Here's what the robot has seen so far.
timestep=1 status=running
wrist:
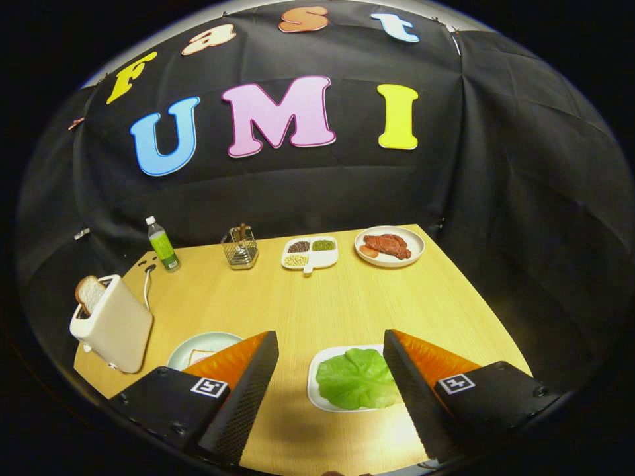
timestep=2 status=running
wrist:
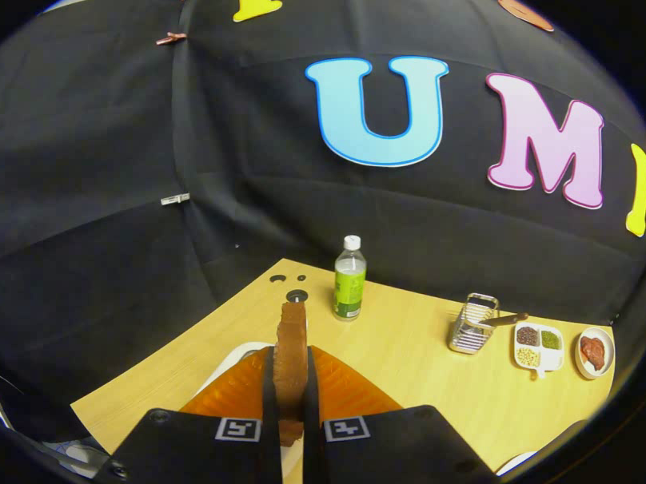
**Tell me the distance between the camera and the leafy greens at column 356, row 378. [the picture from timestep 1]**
24.6 cm

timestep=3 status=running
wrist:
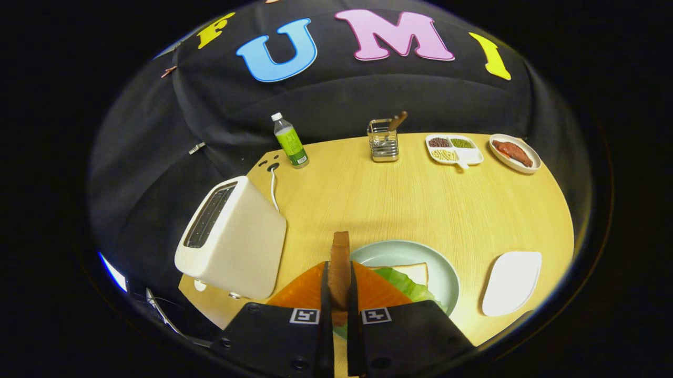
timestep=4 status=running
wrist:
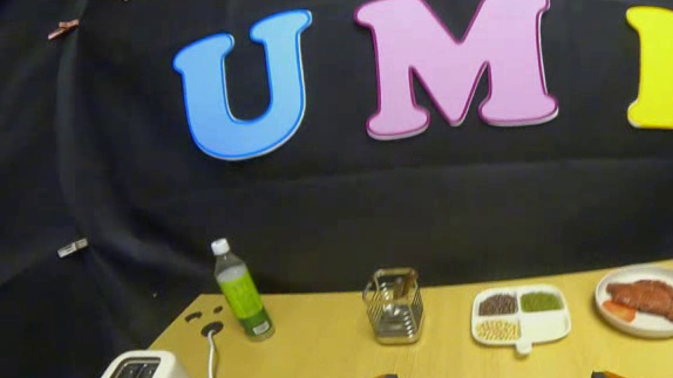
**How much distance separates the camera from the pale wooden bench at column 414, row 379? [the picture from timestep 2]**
39.6 cm

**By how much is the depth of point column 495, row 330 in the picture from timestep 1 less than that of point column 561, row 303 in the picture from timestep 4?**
24.0 cm

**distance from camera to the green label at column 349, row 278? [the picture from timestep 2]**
51.0 cm

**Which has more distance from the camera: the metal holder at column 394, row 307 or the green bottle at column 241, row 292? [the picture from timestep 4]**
the green bottle

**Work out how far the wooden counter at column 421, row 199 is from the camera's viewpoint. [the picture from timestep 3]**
33.6 cm

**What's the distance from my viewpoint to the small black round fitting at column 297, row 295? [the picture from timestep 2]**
65.2 cm

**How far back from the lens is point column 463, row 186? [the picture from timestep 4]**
70.8 cm

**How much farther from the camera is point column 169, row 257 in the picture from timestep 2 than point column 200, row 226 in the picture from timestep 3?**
53.2 cm

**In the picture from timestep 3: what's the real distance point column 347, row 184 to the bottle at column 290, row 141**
23.9 cm

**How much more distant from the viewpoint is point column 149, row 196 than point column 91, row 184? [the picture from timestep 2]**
17.1 cm

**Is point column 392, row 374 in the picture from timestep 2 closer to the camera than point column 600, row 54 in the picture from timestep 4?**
yep

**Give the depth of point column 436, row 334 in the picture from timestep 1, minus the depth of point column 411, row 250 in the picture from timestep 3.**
8.0 cm

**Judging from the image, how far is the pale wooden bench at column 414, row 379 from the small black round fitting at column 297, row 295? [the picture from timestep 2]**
37.3 cm

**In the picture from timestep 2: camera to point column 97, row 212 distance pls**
51.0 cm

